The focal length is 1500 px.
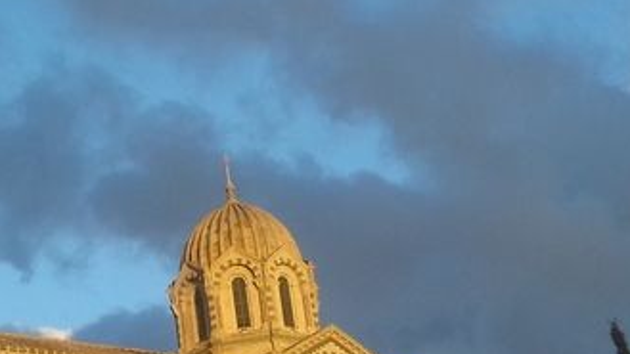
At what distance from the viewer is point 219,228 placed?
57900 mm

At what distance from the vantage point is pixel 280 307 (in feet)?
185

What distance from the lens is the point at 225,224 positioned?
57893 mm

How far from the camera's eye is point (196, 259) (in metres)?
57.9

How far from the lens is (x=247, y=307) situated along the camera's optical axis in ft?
185

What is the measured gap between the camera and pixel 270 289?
5619cm

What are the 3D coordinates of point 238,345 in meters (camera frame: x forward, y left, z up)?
(55.19, 2.80, -6.19)

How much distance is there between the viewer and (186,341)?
5746cm

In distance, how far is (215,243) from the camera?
189 feet

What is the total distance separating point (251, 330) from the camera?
5553cm

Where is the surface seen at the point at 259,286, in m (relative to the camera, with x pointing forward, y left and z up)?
(56.21, 2.06, -4.08)

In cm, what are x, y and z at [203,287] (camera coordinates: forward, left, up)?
(5712, 421, -423)
